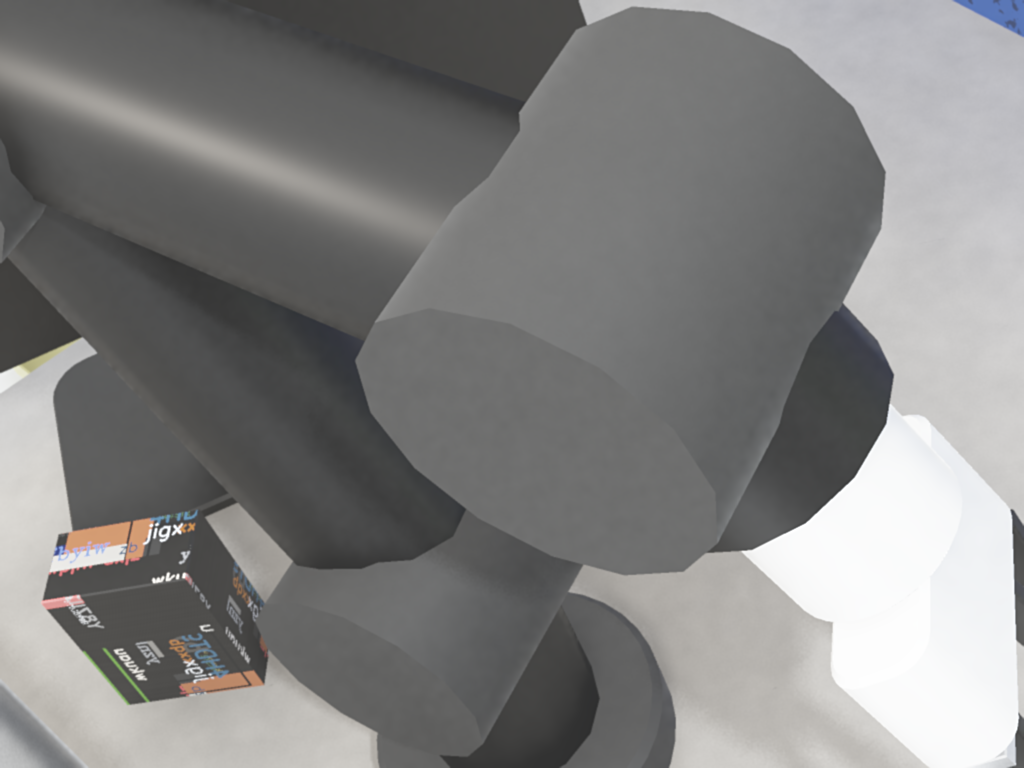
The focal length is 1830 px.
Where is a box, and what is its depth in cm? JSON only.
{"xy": [158, 608], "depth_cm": 91.4}
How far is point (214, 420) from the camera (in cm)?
67.9
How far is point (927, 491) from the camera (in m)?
0.538
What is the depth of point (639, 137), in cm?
47.3
